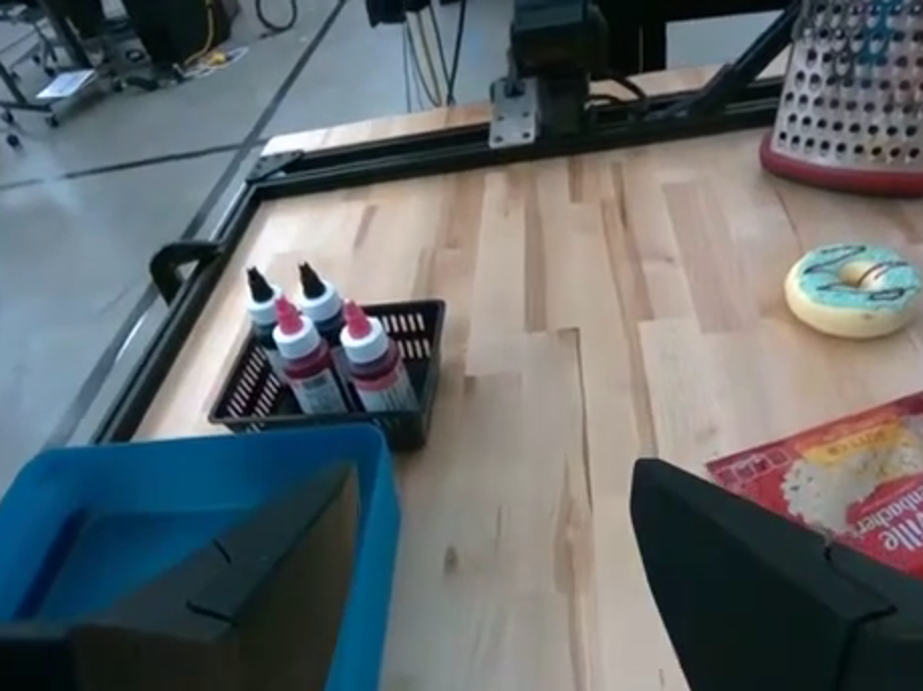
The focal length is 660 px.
How much do the fingers need to go left or right to get in line with the red food packet at (919, 480)? Roughly is fine.
Answer: 246 mm right
Would a 84 mm advance of the TCP along its approach vector fall short of the red food packet at (919, 480)?
Answer: yes
